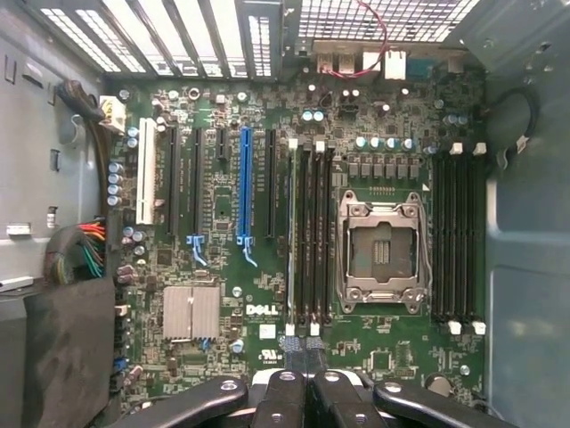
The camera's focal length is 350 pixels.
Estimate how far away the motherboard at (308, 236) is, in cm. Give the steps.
Real span ≈ 27.4 cm
Edge pixels: (123, 236), (449, 236)
Span in pixels = 449 - 123 = 326 px
Distance from the camera = focal length · real span / span in pixels = 350 · 27.4 / 326 = 29.4 cm
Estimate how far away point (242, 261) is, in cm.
29.6
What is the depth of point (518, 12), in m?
0.207
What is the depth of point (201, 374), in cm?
29.2
